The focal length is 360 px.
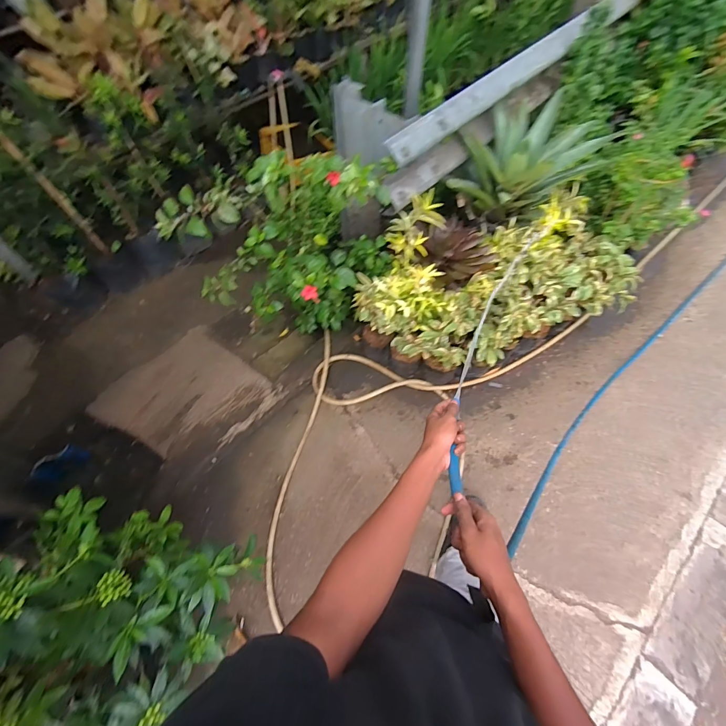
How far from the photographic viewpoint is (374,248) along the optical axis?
158.2 cm

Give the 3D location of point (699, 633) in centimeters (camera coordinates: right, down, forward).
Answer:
(114.2, 91.7, 122.4)

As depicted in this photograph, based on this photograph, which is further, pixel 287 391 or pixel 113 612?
pixel 287 391

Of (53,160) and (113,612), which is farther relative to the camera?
(53,160)

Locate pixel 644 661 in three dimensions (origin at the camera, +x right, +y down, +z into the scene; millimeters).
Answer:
(924, 979, 1185)

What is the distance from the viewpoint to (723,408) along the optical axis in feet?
5.219

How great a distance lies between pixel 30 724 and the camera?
0.647 metres

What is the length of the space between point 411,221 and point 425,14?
0.796 m

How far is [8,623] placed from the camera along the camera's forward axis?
610mm

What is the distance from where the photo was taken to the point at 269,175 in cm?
104.4

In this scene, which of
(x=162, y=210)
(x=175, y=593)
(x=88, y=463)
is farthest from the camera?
(x=88, y=463)

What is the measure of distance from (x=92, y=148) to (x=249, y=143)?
866 millimetres

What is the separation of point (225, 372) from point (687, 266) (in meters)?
2.527

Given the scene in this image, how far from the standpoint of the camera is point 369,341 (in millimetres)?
1624

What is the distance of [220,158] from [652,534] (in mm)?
3036

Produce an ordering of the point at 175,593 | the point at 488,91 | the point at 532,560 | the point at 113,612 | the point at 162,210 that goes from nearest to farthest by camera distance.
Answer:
the point at 113,612, the point at 175,593, the point at 162,210, the point at 532,560, the point at 488,91

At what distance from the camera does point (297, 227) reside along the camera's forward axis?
1.502 meters

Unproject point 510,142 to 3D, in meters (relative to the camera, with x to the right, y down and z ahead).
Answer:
(0.630, -0.945, 1.543)

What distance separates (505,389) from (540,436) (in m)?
0.247

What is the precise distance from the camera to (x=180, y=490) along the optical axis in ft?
4.921

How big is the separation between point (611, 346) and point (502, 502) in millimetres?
993

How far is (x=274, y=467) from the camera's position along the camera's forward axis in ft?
5.044

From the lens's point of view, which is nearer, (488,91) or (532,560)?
(532,560)
